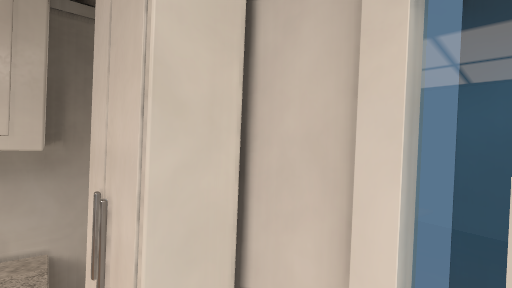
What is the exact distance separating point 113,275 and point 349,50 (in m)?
0.788

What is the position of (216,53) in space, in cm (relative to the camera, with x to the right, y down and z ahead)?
(-9.2, -21.1, 63.1)

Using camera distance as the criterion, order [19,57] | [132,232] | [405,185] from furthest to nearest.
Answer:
[19,57], [132,232], [405,185]

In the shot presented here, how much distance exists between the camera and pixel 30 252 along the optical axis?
179.7 cm

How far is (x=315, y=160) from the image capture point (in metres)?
0.519

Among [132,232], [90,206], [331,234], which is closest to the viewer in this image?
[331,234]

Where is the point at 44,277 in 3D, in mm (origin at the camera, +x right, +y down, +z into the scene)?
(-1202, 759, 1538)

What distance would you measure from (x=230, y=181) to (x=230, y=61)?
292 millimetres

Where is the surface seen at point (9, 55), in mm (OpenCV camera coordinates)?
(-1146, -411, 1258)

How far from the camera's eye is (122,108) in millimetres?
691

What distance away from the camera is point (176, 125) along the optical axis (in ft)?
1.896

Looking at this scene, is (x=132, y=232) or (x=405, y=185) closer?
(x=405, y=185)

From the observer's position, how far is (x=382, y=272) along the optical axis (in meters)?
0.370

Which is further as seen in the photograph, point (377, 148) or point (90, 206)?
point (90, 206)

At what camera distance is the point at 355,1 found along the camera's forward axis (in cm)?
46.0

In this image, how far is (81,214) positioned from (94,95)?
125.6cm

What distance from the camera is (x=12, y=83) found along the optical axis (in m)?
1.270

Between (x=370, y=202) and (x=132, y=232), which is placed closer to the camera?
(x=370, y=202)

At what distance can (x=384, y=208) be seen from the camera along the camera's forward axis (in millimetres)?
370

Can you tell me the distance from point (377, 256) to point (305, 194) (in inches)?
7.23

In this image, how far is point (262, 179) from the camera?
64.4 centimetres

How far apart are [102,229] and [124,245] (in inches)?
8.97

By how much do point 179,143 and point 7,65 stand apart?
4.095 ft
